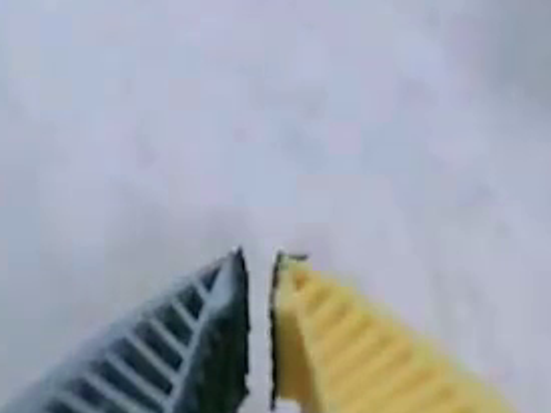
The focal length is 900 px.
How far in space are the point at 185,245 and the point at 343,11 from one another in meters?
0.065

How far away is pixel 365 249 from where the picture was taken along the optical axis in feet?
0.613

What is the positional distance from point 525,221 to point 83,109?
0.329 feet

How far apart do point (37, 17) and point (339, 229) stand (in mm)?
91

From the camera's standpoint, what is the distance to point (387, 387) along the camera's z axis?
10.5 cm

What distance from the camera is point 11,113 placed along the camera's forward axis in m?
0.207

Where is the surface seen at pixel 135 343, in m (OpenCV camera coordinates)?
(-0.017, 0.016, 0.110)

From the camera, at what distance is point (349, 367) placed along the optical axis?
10.9cm

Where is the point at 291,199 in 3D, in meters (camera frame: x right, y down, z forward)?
(0.003, -0.002, 0.192)

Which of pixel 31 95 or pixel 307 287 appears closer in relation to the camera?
pixel 307 287

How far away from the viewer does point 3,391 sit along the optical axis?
7.34 inches

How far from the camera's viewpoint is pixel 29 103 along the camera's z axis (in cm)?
20.8

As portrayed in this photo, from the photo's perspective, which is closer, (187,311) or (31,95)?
(187,311)

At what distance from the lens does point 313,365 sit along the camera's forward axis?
0.110 meters

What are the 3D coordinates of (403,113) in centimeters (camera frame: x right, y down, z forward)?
(2.8, -2.0, 19.6)

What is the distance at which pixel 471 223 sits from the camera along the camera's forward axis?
18.6 centimetres

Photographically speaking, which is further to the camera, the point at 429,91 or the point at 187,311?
the point at 429,91

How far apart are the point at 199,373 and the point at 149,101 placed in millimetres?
105

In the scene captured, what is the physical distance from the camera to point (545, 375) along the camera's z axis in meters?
0.175
